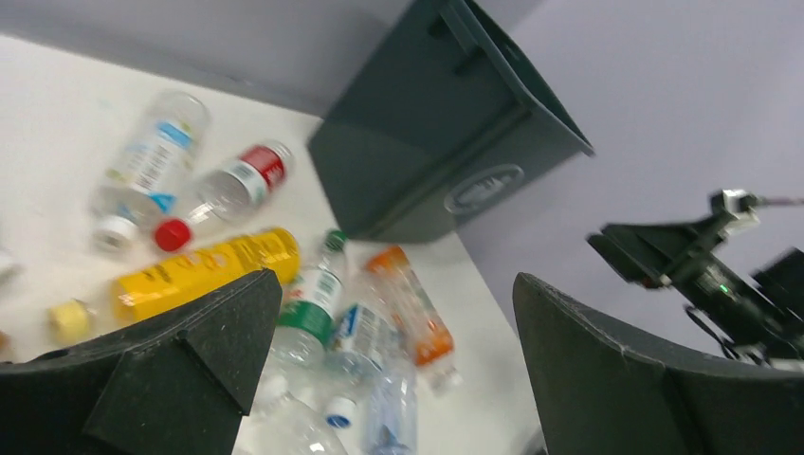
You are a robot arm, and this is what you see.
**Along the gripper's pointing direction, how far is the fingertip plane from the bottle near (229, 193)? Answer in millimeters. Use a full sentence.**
Moving straight along its axis, the tool tip reaches the level of the bottle near (229, 193) after 239 millimeters.

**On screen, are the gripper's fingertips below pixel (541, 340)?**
No.

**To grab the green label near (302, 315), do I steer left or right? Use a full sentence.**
For alignment with the green label near (302, 315), the direction of travel is left.

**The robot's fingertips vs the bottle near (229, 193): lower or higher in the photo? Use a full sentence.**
In the photo, the robot's fingertips appear lower than the bottle near (229, 193).

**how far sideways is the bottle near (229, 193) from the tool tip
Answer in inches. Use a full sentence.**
Seen from the wrist camera, the bottle near (229, 193) is offset from the fingertips by 7.8 inches to the left.

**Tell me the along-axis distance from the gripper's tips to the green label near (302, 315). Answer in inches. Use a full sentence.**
The fingertips would come level with the green label near (302, 315) after a forward move of 4.7 inches.

